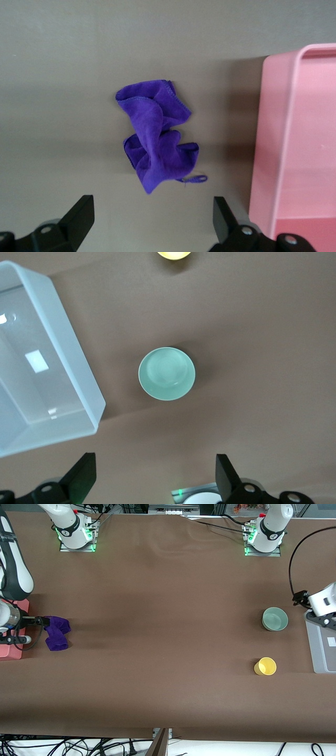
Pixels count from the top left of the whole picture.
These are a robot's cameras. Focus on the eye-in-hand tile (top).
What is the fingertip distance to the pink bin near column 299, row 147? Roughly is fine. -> 0.29 m
